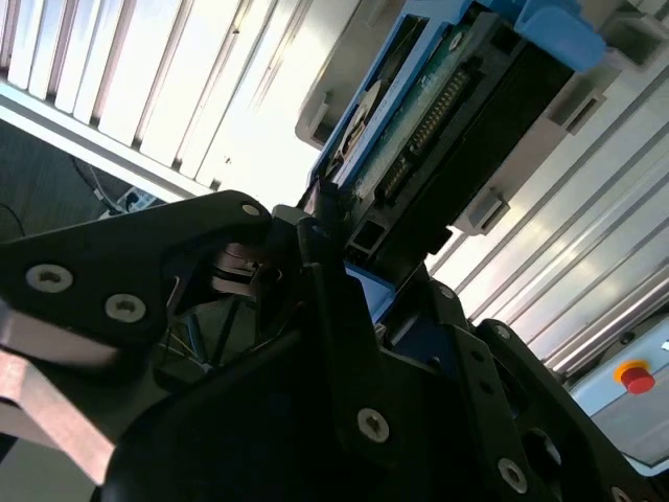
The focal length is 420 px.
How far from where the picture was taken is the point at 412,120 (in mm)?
114

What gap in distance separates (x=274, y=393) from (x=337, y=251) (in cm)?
5.0

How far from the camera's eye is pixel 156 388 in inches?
2.75

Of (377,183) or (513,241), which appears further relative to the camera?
(513,241)

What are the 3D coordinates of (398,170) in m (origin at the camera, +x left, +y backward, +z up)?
(-0.018, -0.112, 0.021)

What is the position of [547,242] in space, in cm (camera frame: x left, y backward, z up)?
(-22.1, -42.4, 0.6)

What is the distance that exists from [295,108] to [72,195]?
1.27m

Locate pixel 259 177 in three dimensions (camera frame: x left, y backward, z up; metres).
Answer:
(0.070, -0.399, 0.068)

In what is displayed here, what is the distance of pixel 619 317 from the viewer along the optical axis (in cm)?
47.0

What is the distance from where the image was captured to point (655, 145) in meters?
0.37

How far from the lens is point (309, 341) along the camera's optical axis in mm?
85

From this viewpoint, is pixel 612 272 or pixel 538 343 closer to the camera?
pixel 612 272

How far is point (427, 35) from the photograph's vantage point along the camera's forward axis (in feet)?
0.43

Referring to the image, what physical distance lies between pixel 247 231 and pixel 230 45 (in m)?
0.29

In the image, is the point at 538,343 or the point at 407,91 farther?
the point at 538,343

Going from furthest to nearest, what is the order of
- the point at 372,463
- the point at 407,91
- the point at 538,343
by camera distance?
the point at 538,343
the point at 407,91
the point at 372,463

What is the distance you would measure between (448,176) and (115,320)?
82mm

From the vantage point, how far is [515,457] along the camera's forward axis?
75 millimetres

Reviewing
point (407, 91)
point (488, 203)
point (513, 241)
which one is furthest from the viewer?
point (513, 241)

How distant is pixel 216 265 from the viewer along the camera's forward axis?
0.356ft

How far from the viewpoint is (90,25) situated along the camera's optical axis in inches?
13.15

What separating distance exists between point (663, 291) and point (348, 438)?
0.53 m

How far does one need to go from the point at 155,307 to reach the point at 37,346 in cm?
1.8
